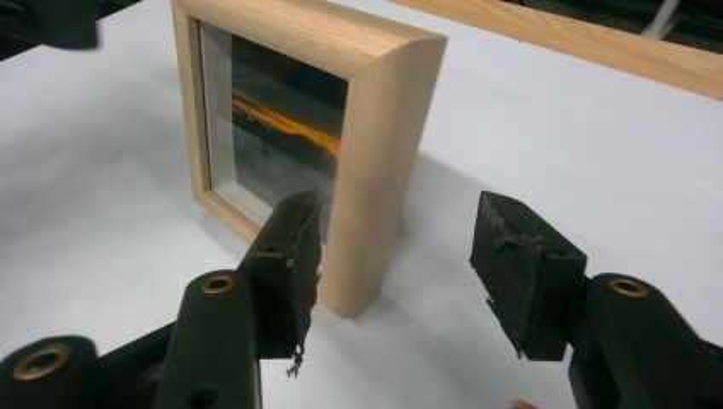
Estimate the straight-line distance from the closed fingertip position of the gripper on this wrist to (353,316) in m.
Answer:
0.075

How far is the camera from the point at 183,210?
0.754ft

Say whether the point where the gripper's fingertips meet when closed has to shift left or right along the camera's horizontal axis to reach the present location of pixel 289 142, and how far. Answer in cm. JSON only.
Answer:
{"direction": "left", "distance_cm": 4.0}

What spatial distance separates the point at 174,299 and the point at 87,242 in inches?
3.03

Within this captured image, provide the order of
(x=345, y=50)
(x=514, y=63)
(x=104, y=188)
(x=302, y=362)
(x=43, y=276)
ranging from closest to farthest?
(x=345, y=50) → (x=302, y=362) → (x=43, y=276) → (x=104, y=188) → (x=514, y=63)

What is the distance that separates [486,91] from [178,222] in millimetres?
229

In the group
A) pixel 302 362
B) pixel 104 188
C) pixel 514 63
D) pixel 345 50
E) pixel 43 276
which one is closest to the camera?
pixel 345 50

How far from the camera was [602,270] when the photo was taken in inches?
7.06

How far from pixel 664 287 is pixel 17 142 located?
17.19 inches

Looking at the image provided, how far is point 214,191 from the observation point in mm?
204

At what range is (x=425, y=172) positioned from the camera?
0.229 meters

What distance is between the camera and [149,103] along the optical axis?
306mm

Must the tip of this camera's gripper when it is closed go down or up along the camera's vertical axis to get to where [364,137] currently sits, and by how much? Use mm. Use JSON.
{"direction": "up", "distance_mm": 28}

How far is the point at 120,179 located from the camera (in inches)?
9.90

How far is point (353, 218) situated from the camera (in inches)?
5.43

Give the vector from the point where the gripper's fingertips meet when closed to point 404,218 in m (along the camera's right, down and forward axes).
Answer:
(0.016, 0.002, 0.097)

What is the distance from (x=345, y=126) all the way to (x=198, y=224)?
14.1 centimetres

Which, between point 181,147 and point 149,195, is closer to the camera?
point 149,195

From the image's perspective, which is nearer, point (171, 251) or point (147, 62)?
point (171, 251)

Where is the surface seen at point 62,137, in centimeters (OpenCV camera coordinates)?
(-23.4, -5.3, 28.8)

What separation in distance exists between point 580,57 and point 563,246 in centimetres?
32.7

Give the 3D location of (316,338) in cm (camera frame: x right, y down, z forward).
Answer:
(-2.1, 6.3, 17.3)

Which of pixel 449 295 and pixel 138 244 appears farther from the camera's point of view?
pixel 138 244

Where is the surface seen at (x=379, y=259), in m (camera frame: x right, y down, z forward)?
(0.008, 0.024, 0.162)

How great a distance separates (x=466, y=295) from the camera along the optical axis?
0.178 meters

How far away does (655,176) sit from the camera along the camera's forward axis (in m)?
0.210

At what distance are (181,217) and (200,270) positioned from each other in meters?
0.043
